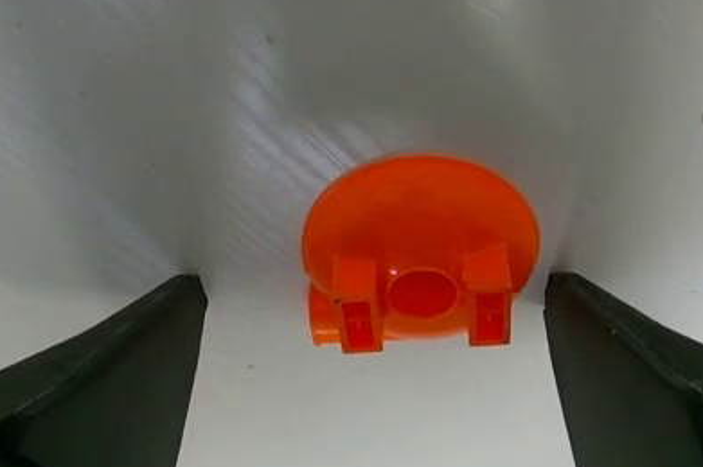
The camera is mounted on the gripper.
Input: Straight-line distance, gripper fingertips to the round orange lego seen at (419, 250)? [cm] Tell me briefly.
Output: The round orange lego seen at (419, 250) is located 2.3cm from the end effector's fingertips.
